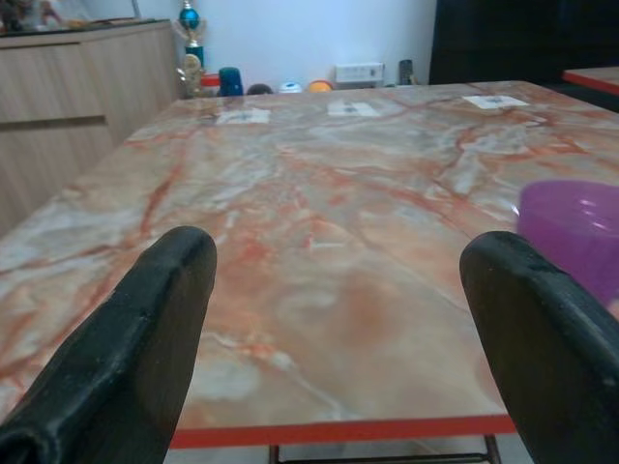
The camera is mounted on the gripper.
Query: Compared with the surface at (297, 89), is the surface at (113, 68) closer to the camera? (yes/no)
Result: yes
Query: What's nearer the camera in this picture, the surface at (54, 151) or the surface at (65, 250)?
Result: surface at (65, 250)
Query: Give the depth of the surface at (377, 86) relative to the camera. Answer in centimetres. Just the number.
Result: 134.4
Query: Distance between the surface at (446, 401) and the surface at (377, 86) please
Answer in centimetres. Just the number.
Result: 128.3
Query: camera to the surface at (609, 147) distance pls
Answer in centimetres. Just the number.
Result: 53.4
